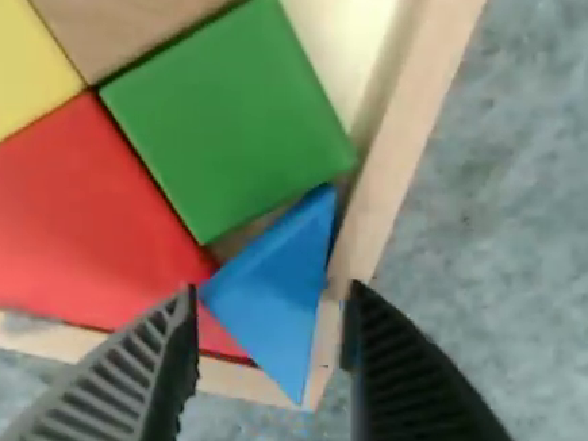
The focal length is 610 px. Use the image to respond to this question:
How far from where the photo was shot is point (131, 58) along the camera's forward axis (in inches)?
4.18

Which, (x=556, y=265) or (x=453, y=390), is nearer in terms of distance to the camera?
(x=453, y=390)

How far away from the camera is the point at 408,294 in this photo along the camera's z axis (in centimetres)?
13.6

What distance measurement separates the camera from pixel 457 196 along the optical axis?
12.6 cm

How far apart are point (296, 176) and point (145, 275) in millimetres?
37

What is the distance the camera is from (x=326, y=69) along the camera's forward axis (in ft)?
0.38

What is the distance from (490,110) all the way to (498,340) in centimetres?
5.5

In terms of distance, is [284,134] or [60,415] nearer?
[60,415]

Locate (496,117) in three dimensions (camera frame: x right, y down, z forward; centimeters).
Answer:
(3.8, -2.0, 11.9)

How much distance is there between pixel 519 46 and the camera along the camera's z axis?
0.11 meters

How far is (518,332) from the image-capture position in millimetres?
141

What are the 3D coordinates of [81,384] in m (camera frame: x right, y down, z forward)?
(-0.033, 0.026, 0.094)

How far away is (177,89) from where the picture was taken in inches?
4.22

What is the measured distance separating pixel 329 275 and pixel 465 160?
0.04 metres

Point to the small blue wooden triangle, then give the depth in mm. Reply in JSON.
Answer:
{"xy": [273, 290], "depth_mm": 122}

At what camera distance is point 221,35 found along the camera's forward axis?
0.342 ft

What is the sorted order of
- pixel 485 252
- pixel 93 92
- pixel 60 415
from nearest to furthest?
pixel 60 415 < pixel 93 92 < pixel 485 252

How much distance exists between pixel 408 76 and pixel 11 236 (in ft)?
0.27

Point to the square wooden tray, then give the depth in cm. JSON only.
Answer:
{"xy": [411, 88], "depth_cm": 11.4}
